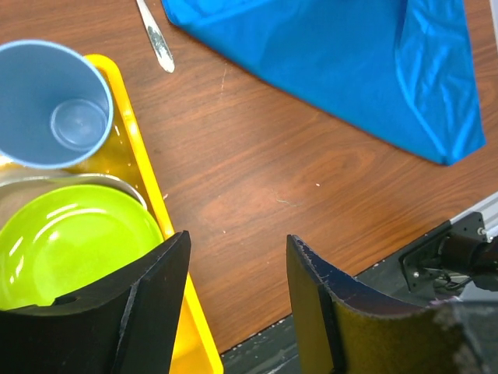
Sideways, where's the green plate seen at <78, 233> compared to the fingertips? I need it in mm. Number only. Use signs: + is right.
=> -157
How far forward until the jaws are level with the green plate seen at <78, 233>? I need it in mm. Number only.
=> 79
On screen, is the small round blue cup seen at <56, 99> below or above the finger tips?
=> above
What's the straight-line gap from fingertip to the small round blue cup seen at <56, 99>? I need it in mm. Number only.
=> 267
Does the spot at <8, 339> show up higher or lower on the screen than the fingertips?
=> lower
